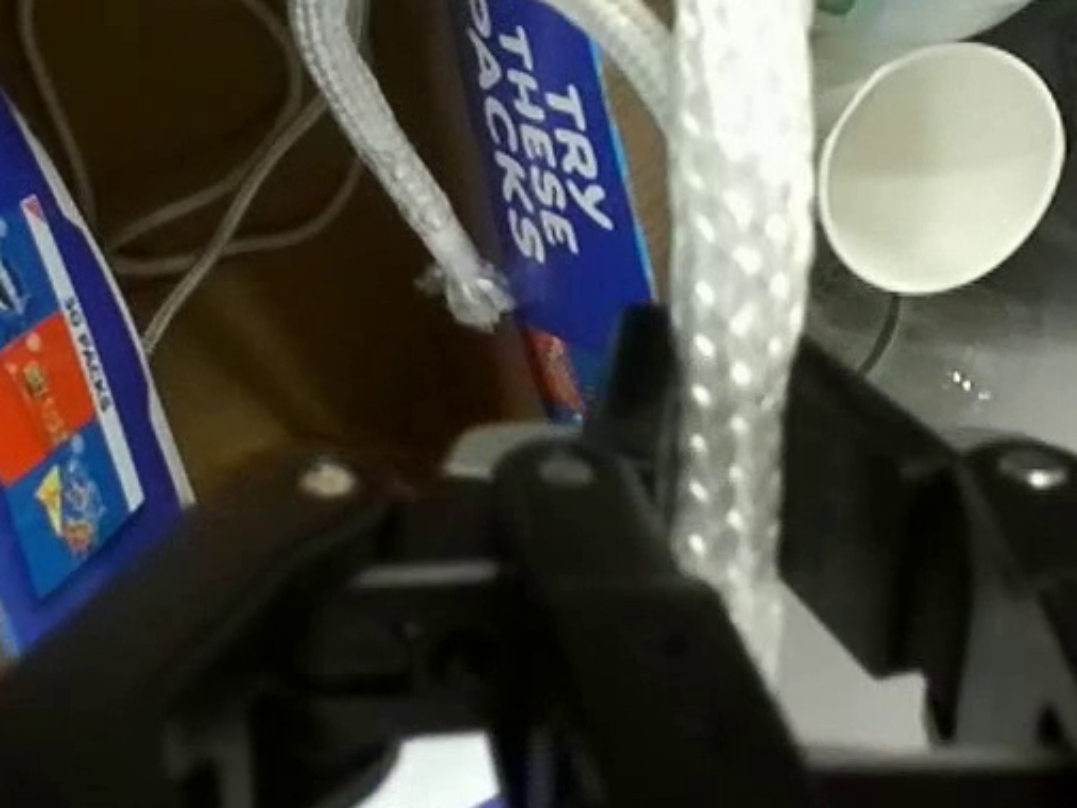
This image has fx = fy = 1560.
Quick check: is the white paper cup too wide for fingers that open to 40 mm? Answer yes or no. Yes
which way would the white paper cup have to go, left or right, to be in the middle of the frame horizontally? Left
